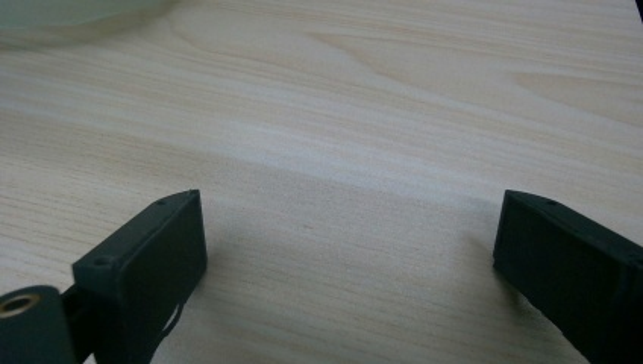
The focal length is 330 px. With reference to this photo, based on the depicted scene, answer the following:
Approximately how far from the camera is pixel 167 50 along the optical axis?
0.144 m

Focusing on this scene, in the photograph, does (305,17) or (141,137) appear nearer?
(141,137)

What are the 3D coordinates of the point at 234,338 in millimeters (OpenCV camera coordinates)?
(-24, 43, 90)

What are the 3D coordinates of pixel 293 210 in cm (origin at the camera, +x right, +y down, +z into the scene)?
(-0.9, 0.9, 10.8)

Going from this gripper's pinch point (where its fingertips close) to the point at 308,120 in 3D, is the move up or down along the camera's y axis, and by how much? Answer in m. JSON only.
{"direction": "up", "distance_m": 0.030}

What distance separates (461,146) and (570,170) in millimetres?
38

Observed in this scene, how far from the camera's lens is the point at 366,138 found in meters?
0.121

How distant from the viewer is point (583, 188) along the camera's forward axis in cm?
11.1

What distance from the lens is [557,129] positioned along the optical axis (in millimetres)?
123

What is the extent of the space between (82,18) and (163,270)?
0.152m

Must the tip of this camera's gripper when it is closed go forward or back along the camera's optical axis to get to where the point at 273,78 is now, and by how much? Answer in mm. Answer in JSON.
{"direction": "forward", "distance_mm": 23}

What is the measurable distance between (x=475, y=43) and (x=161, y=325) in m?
0.156

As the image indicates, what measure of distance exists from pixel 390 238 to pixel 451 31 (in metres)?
0.104

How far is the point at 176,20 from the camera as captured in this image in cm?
15.3

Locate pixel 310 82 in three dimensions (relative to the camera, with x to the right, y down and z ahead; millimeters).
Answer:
(-4, -40, 134)

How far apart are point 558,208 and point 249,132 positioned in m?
0.097

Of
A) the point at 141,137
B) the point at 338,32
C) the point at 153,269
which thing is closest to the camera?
the point at 153,269

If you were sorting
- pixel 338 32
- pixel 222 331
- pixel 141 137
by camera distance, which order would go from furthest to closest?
1. pixel 338 32
2. pixel 141 137
3. pixel 222 331

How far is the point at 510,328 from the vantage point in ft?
0.299

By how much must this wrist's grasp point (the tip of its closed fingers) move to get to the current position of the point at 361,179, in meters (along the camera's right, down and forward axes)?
(0.005, -0.007, 0.001)

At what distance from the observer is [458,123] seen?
12.4 centimetres

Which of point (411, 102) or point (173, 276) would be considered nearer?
point (173, 276)

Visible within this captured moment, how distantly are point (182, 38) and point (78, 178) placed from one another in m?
0.075

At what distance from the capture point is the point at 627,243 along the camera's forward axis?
2.38 inches

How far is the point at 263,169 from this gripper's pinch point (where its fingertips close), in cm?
3.1

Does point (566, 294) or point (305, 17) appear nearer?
point (566, 294)

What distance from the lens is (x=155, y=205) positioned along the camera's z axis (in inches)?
2.97
